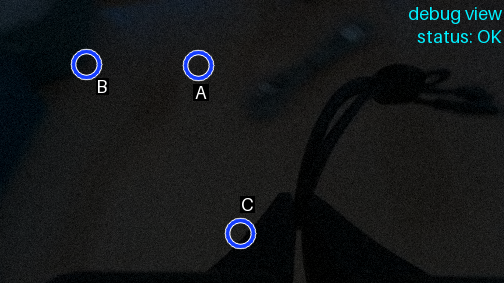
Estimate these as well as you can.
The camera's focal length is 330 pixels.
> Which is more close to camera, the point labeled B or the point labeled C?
point labeled C
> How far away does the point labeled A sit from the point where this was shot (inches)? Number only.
14.9
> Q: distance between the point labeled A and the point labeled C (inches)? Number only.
8.4
